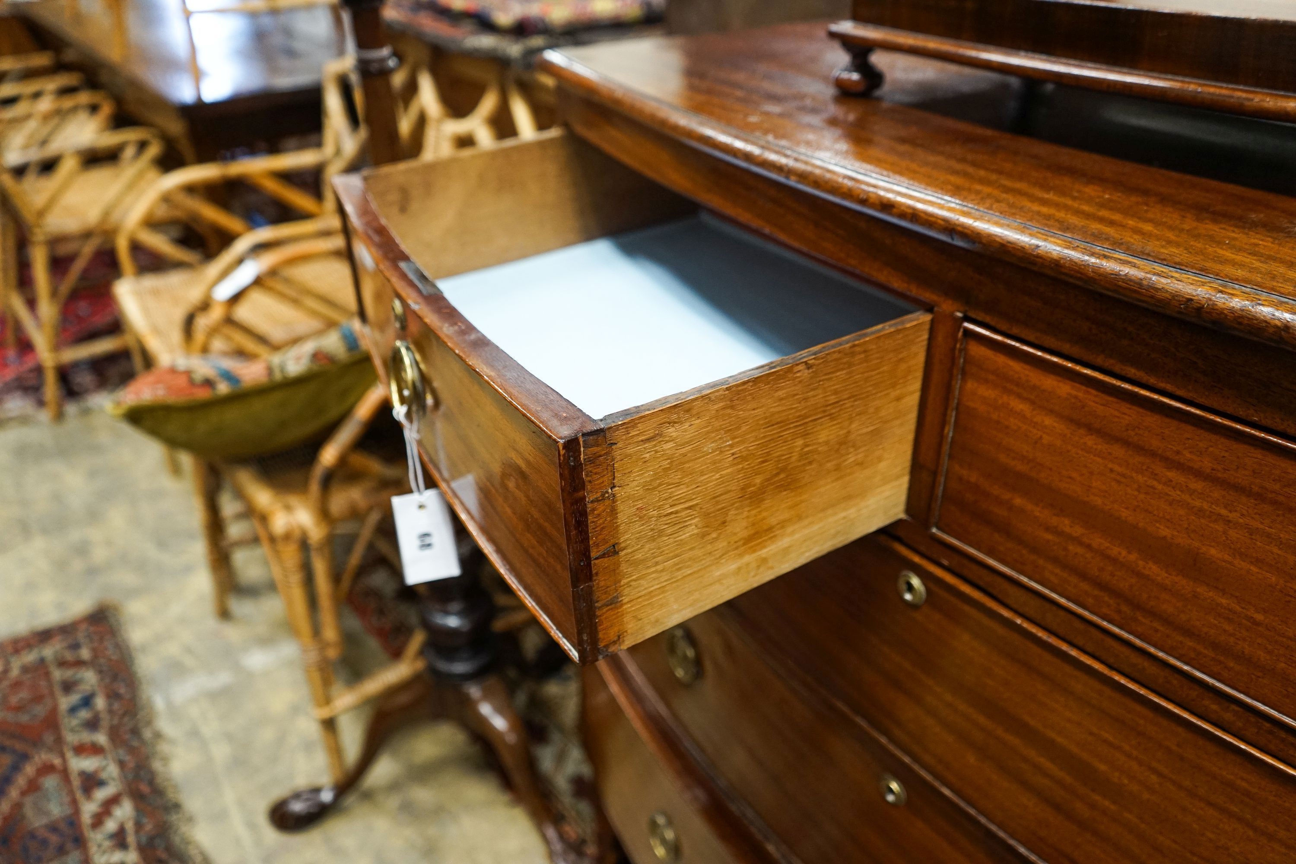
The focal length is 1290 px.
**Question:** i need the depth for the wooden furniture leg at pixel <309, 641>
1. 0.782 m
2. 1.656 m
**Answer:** 2

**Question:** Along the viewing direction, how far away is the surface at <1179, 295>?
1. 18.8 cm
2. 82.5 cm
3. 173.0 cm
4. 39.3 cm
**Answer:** 2

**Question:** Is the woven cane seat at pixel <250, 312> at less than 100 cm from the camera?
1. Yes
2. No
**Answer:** 2

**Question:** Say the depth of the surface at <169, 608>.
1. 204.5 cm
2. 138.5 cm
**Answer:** 1

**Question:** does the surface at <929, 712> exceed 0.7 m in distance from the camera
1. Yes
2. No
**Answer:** 1

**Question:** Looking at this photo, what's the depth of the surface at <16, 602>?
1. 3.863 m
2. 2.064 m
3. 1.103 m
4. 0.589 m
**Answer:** 2

